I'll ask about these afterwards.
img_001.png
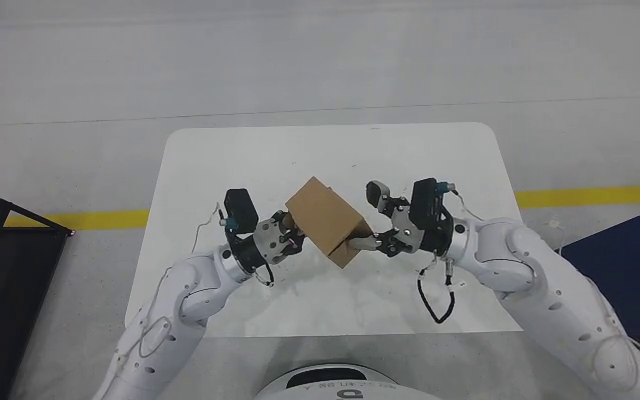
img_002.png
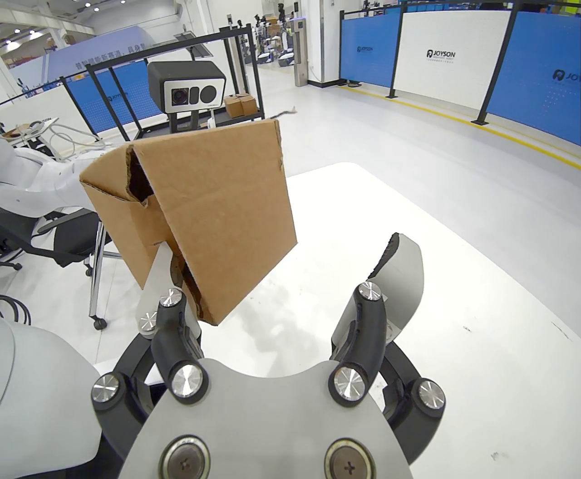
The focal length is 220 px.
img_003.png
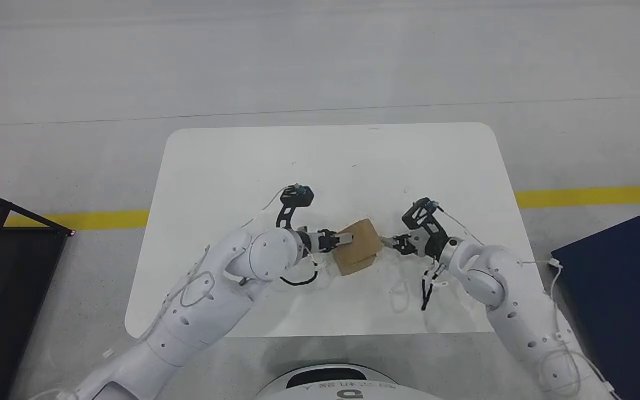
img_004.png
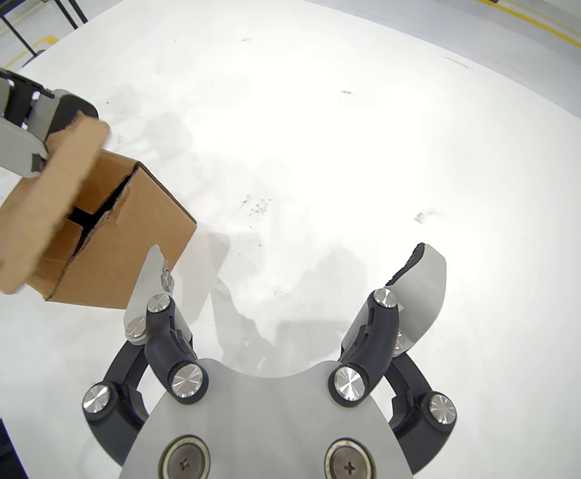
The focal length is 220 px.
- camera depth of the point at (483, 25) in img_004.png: 4.0 ft
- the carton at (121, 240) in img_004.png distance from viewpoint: 0.4 ft
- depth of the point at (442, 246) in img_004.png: 0.5 ft
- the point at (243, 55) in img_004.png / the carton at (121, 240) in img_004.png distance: 1.0 ft
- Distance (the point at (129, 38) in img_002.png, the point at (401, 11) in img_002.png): 14.4 ft
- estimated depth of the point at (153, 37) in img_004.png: 1.1 ft
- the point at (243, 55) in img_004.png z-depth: 0.9 ft
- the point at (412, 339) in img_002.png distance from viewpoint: 1.0 ft
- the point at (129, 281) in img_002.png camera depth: 4.5 ft
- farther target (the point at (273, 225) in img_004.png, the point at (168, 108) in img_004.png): The point at (168, 108) in img_004.png
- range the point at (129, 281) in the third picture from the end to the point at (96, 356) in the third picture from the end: 1.4 ft
